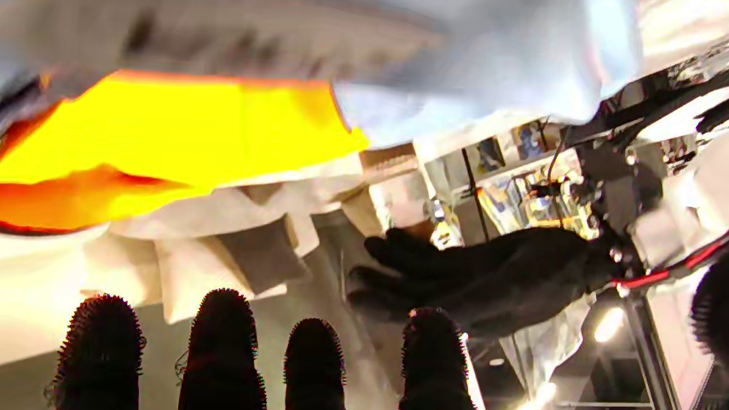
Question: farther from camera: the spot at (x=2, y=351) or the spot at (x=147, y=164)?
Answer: The spot at (x=2, y=351).

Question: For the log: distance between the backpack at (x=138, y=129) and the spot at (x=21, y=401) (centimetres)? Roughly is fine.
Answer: 53 centimeters.

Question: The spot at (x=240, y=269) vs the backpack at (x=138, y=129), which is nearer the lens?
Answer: The backpack at (x=138, y=129).

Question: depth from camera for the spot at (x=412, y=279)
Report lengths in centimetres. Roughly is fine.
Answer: 38 centimeters.

